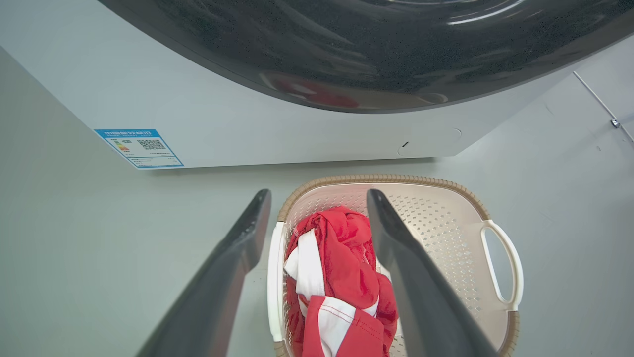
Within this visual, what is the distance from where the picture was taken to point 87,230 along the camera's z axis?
338 mm

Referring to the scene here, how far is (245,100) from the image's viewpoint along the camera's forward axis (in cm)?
26.7

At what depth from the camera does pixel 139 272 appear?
1.102 feet

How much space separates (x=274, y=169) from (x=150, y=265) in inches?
9.68

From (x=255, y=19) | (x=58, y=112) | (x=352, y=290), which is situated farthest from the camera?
(x=58, y=112)

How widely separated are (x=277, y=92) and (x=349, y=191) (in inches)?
6.52

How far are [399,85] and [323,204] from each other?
0.18m

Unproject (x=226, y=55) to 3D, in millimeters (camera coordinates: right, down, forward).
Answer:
(-73, -107, 187)

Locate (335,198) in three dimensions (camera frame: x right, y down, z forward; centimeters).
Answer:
(2.3, 1.1, 33.8)

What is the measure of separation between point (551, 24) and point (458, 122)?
0.566ft

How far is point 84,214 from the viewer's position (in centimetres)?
34.5

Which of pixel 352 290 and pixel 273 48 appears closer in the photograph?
pixel 273 48

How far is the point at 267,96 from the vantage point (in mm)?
264

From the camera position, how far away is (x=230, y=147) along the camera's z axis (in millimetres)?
354

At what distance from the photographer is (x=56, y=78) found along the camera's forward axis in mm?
209

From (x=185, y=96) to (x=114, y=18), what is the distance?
0.09m

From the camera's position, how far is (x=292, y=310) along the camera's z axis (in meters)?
0.30

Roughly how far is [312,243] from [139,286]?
0.836 feet

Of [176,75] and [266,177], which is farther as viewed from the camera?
[266,177]

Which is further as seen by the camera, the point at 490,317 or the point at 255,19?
the point at 490,317

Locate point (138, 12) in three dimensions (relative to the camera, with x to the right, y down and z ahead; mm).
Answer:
(-120, -119, 152)

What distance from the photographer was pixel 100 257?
33.0 centimetres

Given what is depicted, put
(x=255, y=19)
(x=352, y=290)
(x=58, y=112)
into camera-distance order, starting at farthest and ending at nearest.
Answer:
(x=58, y=112) → (x=352, y=290) → (x=255, y=19)
